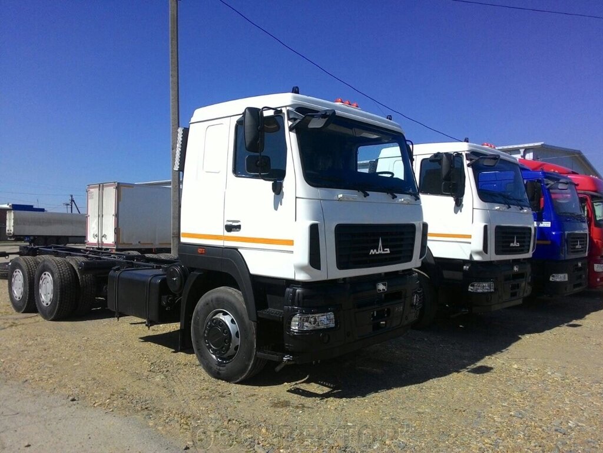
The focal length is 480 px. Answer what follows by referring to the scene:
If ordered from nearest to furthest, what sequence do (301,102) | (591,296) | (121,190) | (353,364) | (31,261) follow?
(301,102), (353,364), (31,261), (591,296), (121,190)

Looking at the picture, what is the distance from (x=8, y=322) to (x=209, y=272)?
4.78m

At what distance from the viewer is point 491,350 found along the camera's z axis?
6.73 metres

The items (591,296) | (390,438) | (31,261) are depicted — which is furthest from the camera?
(591,296)

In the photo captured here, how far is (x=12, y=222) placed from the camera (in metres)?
25.6

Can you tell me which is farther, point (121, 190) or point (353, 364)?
point (121, 190)

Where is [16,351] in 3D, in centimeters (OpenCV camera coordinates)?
(-373, 164, 627)

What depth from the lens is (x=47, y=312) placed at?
26.4 feet

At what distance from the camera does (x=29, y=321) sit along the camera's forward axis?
810 centimetres

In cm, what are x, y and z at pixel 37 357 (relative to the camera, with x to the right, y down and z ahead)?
(-333, 164, 603)

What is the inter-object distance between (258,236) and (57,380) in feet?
9.04

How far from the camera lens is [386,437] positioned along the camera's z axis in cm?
387

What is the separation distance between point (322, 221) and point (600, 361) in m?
4.57

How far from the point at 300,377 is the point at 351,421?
1.32m

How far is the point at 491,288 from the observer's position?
692 centimetres

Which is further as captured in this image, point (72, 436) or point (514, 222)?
point (514, 222)

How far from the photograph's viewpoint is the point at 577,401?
4.77 metres

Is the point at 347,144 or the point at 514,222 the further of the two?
the point at 514,222

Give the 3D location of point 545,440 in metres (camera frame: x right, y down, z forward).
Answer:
(1.98, 1.73, 3.89)

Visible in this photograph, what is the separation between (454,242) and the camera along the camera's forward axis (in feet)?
23.5

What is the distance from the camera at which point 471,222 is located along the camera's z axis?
6996 mm

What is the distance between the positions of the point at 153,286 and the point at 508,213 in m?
5.39

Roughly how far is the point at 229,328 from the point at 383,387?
1.75m
